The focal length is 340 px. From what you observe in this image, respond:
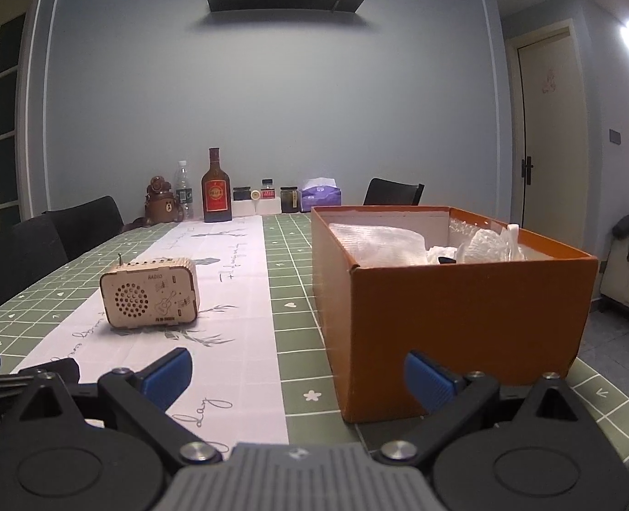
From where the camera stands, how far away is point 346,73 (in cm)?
125.0

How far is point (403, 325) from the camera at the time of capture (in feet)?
0.662

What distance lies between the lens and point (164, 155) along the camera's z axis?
1.208 m

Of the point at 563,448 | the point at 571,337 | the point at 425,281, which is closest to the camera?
the point at 563,448

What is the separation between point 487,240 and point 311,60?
1.223 m

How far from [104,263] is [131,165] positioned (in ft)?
2.301

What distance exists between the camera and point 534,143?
2.355m

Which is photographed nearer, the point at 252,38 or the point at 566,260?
the point at 566,260

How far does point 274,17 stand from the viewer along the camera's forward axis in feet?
3.750

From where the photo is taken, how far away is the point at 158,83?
1132mm

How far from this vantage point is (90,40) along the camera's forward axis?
1.015 meters

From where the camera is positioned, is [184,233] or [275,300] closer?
[275,300]

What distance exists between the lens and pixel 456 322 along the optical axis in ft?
0.674

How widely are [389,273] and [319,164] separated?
3.894 ft

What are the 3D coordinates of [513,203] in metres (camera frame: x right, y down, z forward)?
(1.750, -0.469, 2.642)

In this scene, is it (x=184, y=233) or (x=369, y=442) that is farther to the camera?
(x=184, y=233)

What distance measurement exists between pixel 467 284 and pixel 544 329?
92 mm

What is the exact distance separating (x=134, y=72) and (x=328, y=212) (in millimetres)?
1182

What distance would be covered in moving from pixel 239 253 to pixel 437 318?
556mm

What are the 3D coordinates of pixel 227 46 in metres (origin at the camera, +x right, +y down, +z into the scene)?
(-0.334, -0.832, 1.145)

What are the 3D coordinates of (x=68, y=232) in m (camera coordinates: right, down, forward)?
(-0.660, -0.071, 0.753)

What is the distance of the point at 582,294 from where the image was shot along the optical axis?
21.2cm

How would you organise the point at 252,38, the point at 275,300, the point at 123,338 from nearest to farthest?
the point at 123,338 < the point at 275,300 < the point at 252,38
